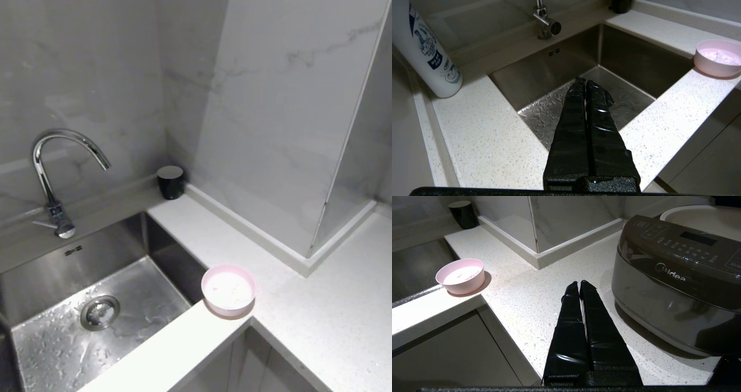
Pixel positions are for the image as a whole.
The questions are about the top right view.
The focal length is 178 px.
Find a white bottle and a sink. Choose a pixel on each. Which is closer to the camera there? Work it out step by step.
White bottle: pixel (424, 51), depth: about 37.5 cm
Sink: pixel (544, 65), depth: about 64.1 cm
Compare the depths: 37.5 < 64.1
Closer: white bottle
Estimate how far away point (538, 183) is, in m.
0.29
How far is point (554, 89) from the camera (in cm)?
73.4
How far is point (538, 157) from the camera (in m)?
0.32
